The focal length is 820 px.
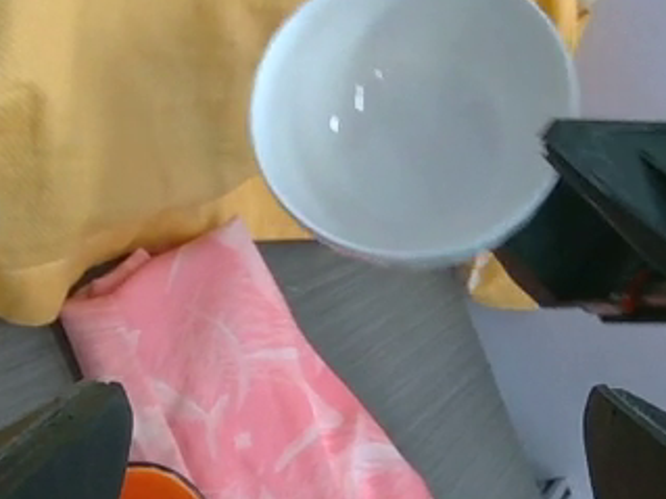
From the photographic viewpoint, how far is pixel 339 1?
31.3cm

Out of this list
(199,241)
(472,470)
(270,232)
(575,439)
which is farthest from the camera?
(575,439)

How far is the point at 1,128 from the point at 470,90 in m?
0.17

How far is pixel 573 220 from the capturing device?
14.38 inches

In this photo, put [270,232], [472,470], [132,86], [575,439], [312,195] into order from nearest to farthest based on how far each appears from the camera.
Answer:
1. [312,195]
2. [132,86]
3. [270,232]
4. [472,470]
5. [575,439]

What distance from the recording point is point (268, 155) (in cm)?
30.1

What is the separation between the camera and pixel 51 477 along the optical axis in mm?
110

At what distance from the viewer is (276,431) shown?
1.524ft

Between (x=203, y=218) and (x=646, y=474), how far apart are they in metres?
0.38

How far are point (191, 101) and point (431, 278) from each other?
377 mm

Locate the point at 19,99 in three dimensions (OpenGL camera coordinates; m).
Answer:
(-0.114, 0.054, -0.307)

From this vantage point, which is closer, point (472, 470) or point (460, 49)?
point (460, 49)

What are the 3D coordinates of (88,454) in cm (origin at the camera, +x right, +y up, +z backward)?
(-3.7, -3.1, -12.6)

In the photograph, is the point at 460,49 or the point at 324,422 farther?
the point at 324,422

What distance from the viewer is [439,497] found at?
63.7 centimetres

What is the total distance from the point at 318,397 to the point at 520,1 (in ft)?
0.99

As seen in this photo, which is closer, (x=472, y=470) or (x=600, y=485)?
(x=600, y=485)

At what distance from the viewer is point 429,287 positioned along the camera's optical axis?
0.73 meters

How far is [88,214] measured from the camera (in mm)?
354

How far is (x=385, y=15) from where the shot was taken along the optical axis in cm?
31.5

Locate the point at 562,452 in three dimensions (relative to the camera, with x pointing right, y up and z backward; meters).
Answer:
(0.233, -0.206, -0.812)

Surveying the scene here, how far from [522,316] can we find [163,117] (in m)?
0.51

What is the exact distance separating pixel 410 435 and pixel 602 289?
321mm
